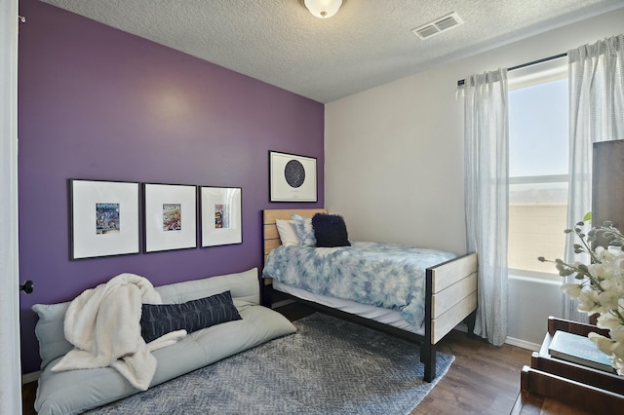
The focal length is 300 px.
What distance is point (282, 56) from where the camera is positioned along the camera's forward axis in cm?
289

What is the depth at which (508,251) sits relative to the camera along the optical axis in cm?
269

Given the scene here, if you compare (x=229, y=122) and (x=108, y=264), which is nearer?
(x=108, y=264)

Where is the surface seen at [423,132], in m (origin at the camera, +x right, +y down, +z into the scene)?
(1.21, -0.81, 3.22)

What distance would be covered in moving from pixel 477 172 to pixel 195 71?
2.86m

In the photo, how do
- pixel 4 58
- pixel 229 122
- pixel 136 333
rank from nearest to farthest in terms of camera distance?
pixel 4 58 < pixel 136 333 < pixel 229 122

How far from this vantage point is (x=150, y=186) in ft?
8.55

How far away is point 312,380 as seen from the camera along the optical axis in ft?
6.79

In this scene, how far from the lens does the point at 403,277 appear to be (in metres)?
2.23

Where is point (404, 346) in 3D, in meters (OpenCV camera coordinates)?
(0.80, 1.20, 2.57)

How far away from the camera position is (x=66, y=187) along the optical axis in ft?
7.27

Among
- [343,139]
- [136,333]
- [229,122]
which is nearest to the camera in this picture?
[136,333]

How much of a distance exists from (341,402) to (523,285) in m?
1.90

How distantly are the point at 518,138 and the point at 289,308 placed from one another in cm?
294

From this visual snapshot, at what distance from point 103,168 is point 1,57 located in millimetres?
1694

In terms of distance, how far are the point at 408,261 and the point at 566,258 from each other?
3.86 ft

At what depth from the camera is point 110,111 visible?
2420mm

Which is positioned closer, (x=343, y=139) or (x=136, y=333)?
(x=136, y=333)

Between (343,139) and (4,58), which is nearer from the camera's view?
(4,58)

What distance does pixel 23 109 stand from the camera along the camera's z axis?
80.7 inches

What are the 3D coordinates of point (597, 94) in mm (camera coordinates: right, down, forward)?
(2085, -831, 2174)

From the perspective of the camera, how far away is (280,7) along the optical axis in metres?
2.14

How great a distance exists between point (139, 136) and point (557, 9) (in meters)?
3.43
